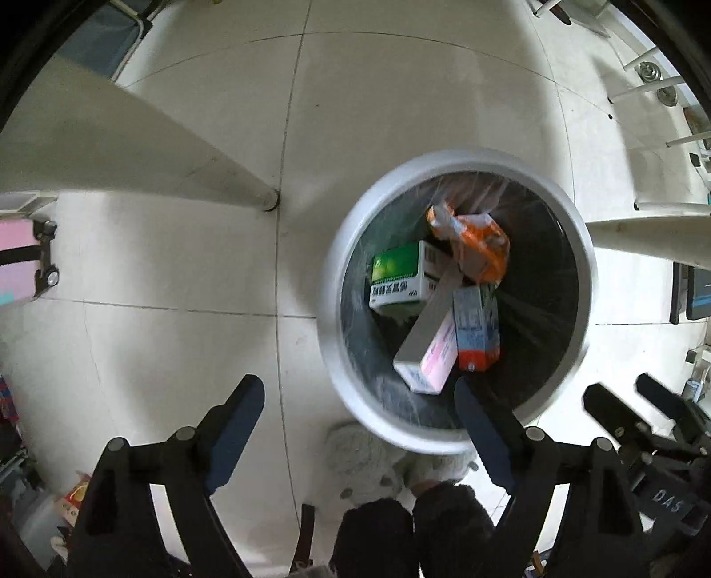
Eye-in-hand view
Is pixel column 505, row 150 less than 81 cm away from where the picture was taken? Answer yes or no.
yes

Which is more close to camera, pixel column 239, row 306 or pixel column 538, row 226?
pixel column 538, row 226

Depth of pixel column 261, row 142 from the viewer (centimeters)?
40

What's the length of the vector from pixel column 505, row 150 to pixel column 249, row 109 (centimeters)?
48

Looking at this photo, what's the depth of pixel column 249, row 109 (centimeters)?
38

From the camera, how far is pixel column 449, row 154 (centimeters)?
17

